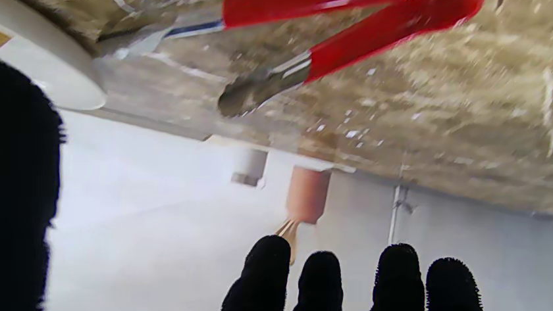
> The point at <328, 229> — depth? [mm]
651 mm.
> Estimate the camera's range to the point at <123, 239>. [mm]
It's roughly 621 mm from the lens.
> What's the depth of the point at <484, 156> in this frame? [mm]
It's roughly 367 mm from the lens.
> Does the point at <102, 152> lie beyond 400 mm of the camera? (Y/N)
Y
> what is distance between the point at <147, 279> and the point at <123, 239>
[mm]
They're about 80 mm apart.
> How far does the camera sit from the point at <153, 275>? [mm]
It's about 606 mm away.
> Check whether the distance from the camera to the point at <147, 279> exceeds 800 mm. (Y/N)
N
